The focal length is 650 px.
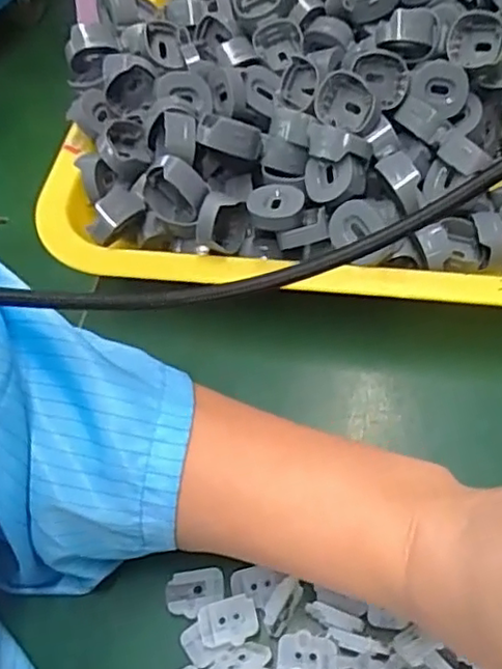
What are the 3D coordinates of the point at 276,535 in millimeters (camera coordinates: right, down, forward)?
(9, 65, 204)

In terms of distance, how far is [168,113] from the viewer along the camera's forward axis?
311 millimetres

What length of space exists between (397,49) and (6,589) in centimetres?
29.1

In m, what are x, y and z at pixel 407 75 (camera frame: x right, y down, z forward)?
(0.077, -0.123, 0.315)

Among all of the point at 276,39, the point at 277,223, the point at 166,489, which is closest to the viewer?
the point at 166,489

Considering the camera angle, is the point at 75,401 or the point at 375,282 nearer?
the point at 75,401

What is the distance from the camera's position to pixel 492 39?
1.030ft

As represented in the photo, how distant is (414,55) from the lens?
31.7 cm

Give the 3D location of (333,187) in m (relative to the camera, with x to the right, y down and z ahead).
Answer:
(0.039, -0.065, 0.296)

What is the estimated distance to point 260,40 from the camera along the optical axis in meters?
0.35

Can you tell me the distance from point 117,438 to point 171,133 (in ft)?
0.50

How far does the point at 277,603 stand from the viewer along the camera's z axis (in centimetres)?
23.5

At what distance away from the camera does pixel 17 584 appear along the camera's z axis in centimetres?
26.0

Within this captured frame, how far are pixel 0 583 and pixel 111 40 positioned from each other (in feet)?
0.90

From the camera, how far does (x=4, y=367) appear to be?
221mm

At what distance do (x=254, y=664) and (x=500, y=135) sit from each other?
28.7cm

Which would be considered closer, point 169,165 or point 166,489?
point 166,489

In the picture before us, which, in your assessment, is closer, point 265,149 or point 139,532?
point 139,532

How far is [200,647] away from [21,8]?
1924mm

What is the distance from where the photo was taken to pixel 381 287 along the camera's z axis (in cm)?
28.3

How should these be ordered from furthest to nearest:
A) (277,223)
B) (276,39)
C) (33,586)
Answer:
1. (276,39)
2. (277,223)
3. (33,586)

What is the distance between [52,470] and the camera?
226mm

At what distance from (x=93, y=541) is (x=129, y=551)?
0.045ft
